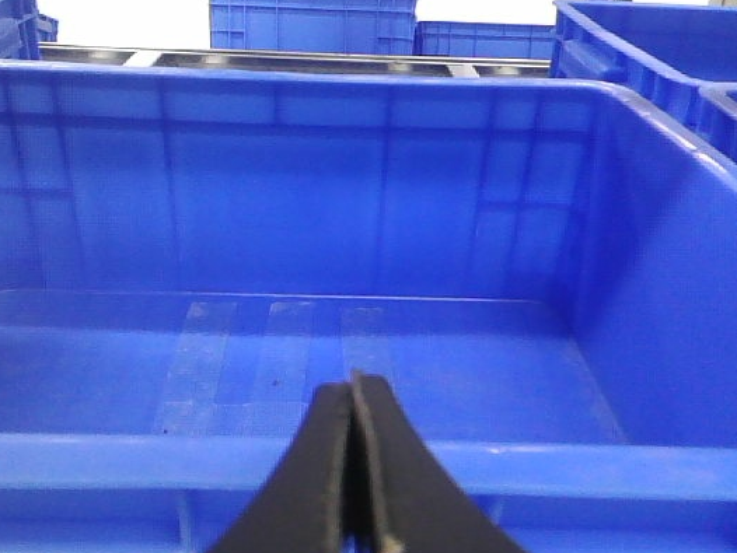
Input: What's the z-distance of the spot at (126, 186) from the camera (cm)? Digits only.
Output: 41.8
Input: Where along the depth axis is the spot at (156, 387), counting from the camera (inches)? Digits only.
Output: 15.1
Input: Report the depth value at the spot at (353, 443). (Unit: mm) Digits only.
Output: 96
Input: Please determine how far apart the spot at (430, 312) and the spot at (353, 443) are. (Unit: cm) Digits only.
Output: 36.7
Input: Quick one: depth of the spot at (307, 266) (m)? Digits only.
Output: 0.452
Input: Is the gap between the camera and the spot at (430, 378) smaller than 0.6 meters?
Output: yes
